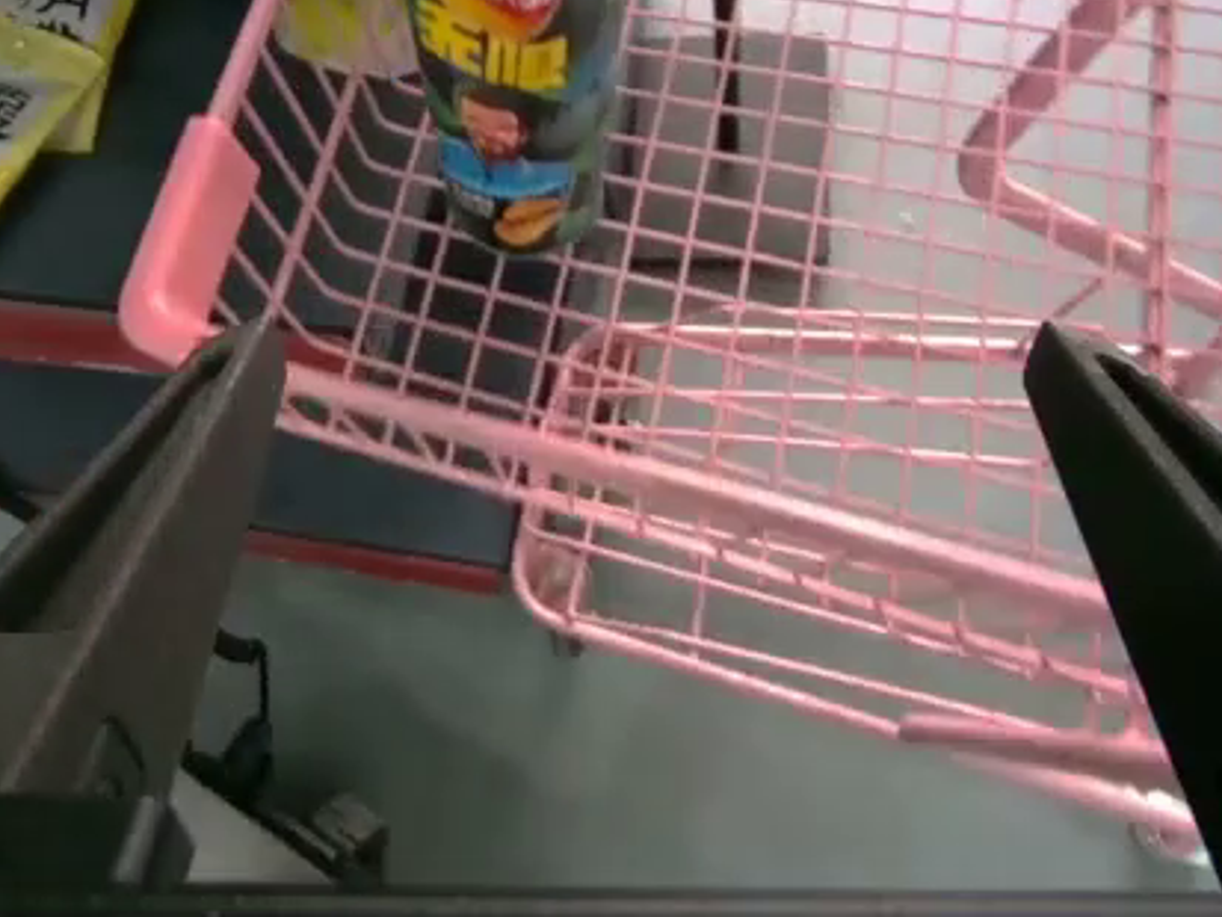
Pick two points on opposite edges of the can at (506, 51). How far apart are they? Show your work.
Physical span ≈ 6.3 cm
Endpoints: (418, 51), (619, 51)
Apparent span = 619 - 418 = 201 px
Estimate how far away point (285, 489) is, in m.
0.92
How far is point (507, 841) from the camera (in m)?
0.91
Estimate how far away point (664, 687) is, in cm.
93.1
